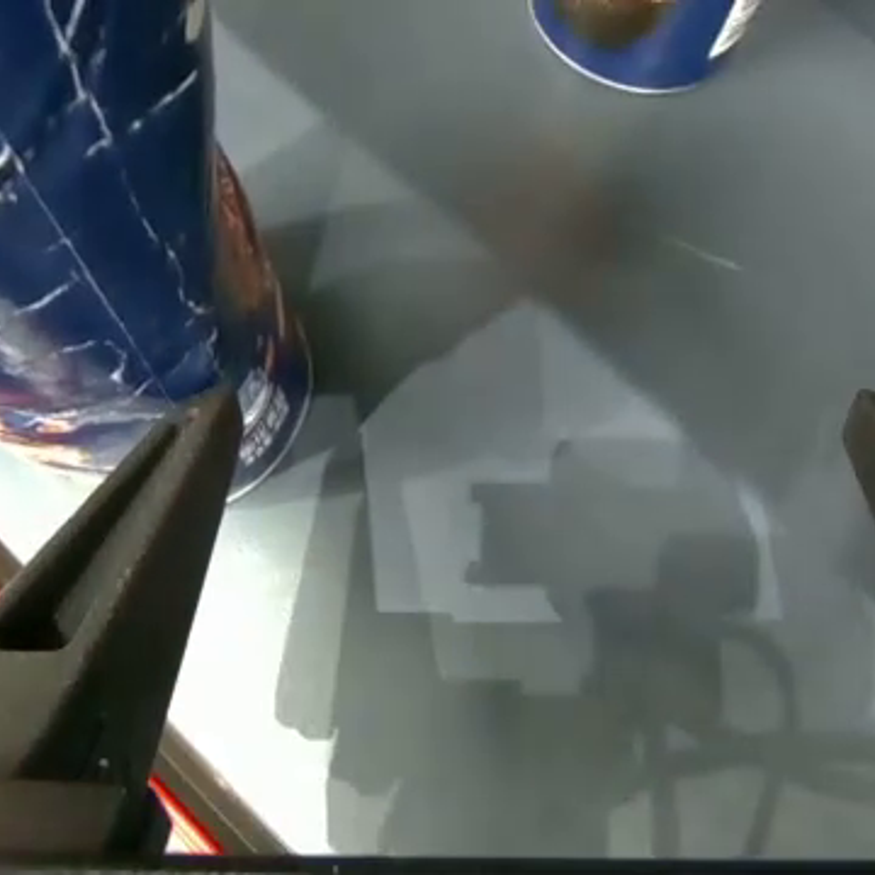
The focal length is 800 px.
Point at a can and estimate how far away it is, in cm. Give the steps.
Pixel: (645, 47)
Endpoints: (550, 47), (732, 47)
Size in the image = 732 - 550 = 182 px
Real size ≈ 5.4 cm
Distance from the camera = focal length * real size / size in the image = 800 * 5.4 / 182 = 23.7 cm
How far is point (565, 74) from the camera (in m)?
0.251
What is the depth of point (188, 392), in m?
0.127
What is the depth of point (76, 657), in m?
0.074
